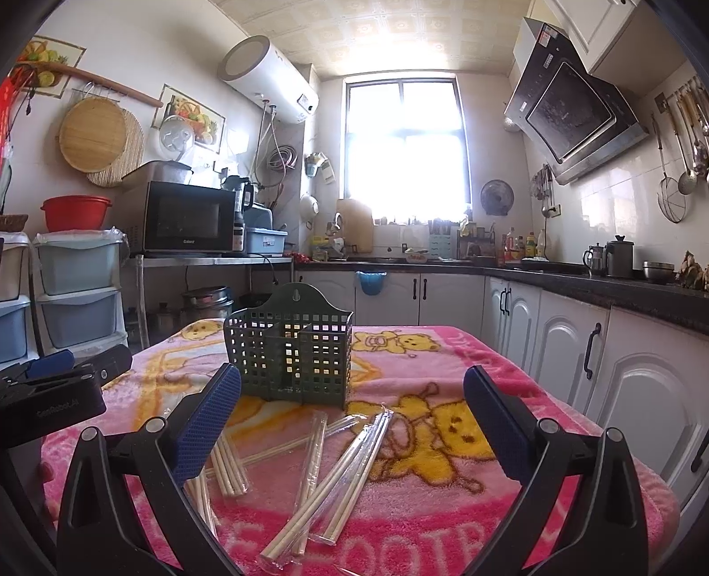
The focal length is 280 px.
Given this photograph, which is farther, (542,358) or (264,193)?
(264,193)

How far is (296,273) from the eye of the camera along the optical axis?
183.3cm

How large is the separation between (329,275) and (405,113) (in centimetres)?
178.9

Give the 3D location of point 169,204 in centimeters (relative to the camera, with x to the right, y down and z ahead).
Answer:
(-67.1, -30.6, 79.6)

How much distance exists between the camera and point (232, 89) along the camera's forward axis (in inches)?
56.25

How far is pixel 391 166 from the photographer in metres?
2.283

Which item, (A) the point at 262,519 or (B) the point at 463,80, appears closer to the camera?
(A) the point at 262,519

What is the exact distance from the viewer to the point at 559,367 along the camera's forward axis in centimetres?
56.8

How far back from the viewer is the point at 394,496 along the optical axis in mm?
181

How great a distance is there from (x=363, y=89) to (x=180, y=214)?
2.444 meters

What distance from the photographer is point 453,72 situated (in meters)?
1.963

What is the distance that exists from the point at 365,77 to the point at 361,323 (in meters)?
2.420

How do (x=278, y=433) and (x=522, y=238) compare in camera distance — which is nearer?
(x=278, y=433)

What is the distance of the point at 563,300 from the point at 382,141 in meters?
2.229

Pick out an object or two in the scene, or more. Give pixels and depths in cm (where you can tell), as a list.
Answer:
- holder (291, 355): 34.8 cm
- dark counter (578, 284): 48.3 cm
- table (586, 426)

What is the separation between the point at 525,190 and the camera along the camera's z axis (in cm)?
185.7

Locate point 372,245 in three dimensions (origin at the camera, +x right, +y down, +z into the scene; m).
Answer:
(0.152, -0.352, 2.258)

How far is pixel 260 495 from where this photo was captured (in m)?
0.174
